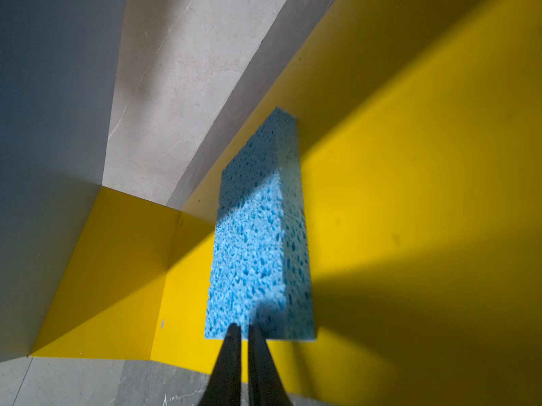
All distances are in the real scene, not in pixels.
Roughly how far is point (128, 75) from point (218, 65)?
157 millimetres

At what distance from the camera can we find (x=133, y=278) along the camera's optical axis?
289 mm

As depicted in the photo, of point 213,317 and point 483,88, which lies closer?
point 483,88

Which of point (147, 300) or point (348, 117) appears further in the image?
point (147, 300)

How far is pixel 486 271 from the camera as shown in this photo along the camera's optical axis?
6.1cm

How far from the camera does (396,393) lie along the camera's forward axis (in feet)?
0.222

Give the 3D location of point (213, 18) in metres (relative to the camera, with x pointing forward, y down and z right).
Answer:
(0.306, -0.238, -0.081)

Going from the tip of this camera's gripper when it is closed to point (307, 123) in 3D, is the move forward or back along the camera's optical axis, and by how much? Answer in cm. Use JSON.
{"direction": "forward", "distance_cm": 4.2}

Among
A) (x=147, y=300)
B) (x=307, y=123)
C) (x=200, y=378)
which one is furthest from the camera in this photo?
(x=147, y=300)

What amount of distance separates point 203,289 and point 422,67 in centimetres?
19.3

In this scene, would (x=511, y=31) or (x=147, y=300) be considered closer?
(x=511, y=31)

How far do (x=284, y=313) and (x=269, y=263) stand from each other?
0.79 inches

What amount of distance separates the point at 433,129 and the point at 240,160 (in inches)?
4.35

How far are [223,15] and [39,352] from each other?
43.4cm

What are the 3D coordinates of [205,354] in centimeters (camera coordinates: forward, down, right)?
(15.9, 10.2, -4.8)

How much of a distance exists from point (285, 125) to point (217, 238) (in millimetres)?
83

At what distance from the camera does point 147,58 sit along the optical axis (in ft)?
1.114

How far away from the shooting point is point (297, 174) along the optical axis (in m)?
0.122

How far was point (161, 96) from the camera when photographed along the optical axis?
39.1 cm

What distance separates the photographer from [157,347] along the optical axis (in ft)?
0.848

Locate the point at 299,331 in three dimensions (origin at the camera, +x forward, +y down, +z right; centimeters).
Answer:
(8.7, 4.5, 1.0)

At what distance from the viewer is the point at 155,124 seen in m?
0.437

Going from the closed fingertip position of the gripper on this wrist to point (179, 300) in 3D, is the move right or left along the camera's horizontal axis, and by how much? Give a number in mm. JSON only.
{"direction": "left", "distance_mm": 87}

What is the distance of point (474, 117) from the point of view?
7.0 centimetres

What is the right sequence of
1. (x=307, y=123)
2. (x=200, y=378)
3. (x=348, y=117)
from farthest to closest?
(x=200, y=378)
(x=307, y=123)
(x=348, y=117)

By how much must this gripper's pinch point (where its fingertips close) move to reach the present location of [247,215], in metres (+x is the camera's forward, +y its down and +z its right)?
(0.034, -0.044, -0.001)

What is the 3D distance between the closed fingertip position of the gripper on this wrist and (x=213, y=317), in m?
0.042
